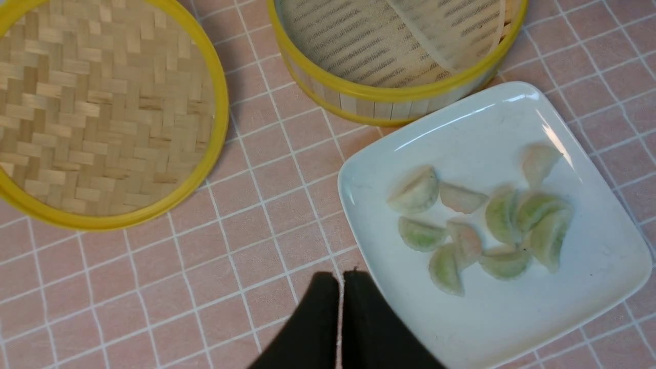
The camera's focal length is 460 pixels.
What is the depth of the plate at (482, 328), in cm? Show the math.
True size ≈ 24.0 cm
Edges: (426, 116), (554, 339)
Size in pixels = √((554 − 426)² + (339 − 116)²) = 257 px
Depth = focal length × true size / size in pixels = 460 × 24.0 / 257 = 43.0 cm
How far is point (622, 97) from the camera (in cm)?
48.5
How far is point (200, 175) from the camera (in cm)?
48.0
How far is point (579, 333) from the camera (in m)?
0.43
